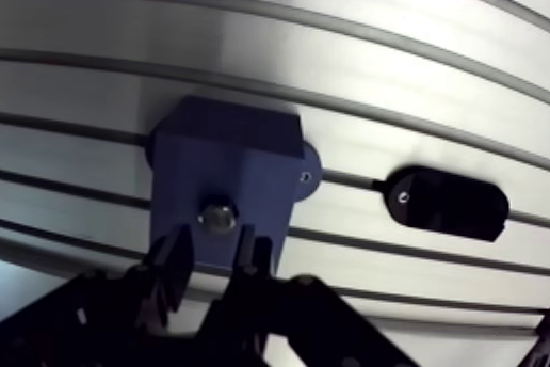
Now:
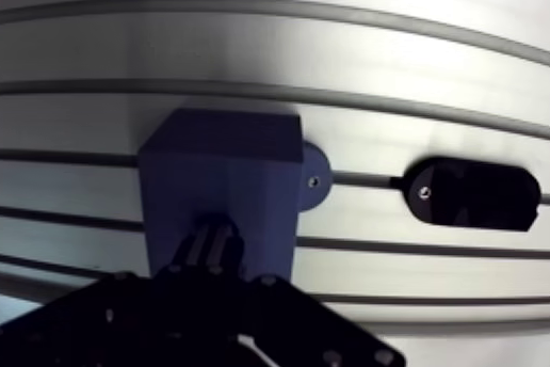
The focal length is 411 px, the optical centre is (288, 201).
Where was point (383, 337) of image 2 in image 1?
hidden
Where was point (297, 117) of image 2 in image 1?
[297, 117]
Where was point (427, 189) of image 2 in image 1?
[407, 194]
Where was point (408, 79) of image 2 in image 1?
[400, 93]
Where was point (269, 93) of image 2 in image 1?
[273, 91]
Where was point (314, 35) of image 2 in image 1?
[321, 44]
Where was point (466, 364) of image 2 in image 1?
[425, 361]
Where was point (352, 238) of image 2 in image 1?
[332, 232]
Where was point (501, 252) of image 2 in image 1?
[467, 259]
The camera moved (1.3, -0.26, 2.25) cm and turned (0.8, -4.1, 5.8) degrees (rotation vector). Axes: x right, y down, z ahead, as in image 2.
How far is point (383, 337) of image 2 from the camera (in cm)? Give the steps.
Match in image 1: hidden, so can't triangulate
Depth ≈ 31.3 cm
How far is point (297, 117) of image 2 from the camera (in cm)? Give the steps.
Match in image 1: (297, 117)
Lens distortion: small
With the camera's turn undone = (297, 117) rotated by (-0.8, 4.1, -5.8) degrees = (318, 121)
Disparity in x = 318 - 297 = 21 px
Pixels from centre = 318 - 288 = 30 px
Depth = (focal length · move right - pixels from centre · move ahead) / disparity = (411 · 1.3 - 30 · 2.25) / 21 = (534.3 - 67.5) / 21 = 466.8 / 21 = 22.2 cm
